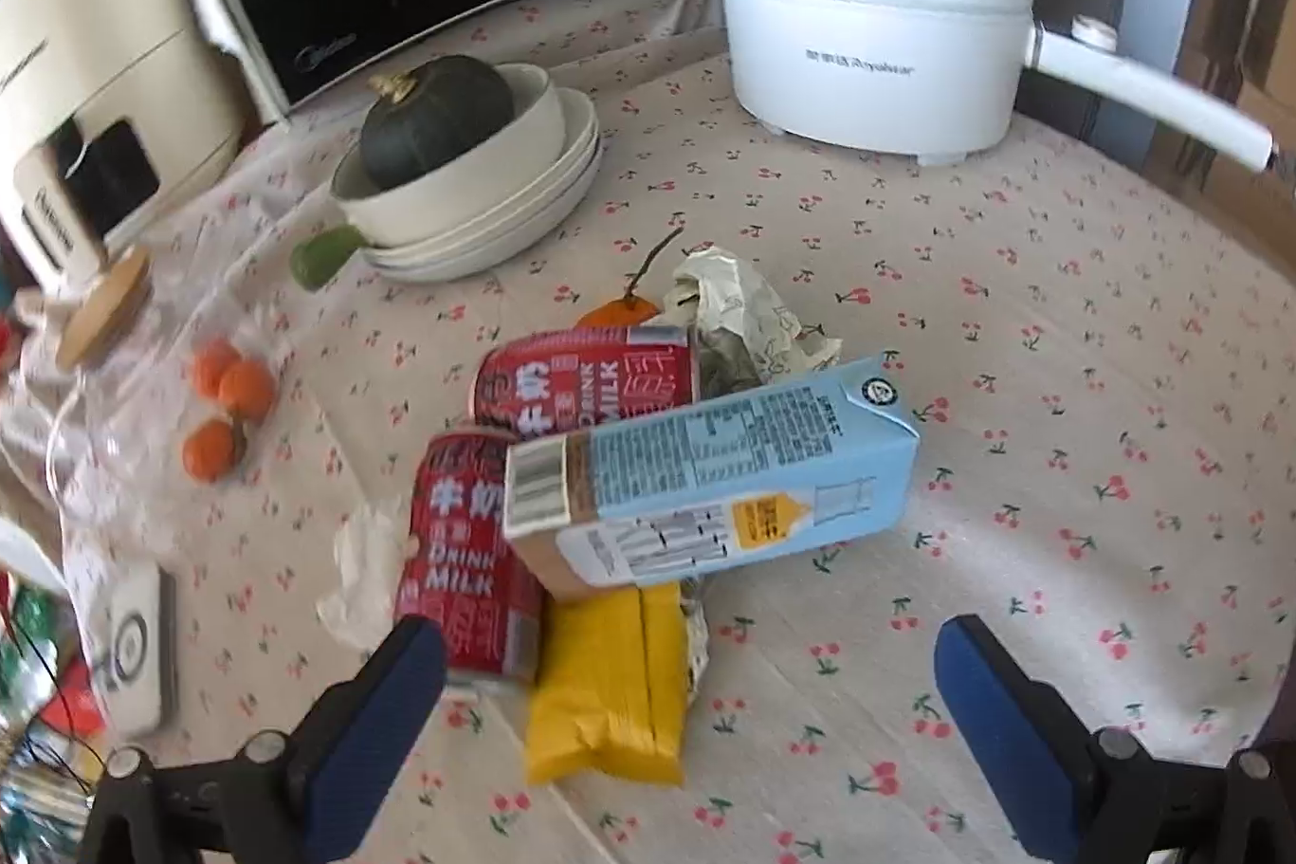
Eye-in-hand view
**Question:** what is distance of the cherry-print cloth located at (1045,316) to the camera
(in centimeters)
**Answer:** 25.3 cm

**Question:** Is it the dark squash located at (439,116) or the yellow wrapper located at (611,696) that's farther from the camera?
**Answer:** the dark squash

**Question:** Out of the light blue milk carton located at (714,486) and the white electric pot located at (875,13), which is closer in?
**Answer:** the light blue milk carton

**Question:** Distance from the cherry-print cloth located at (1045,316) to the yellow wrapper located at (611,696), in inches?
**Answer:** 10.5 in

